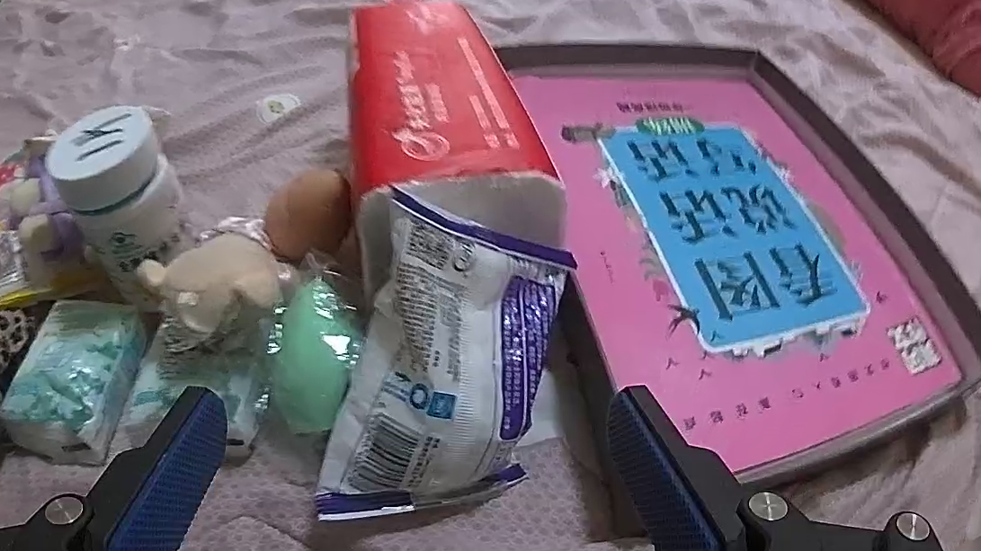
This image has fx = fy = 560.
98mm of clearance, enough for the snack bag at pixel (433, 415)? Yes
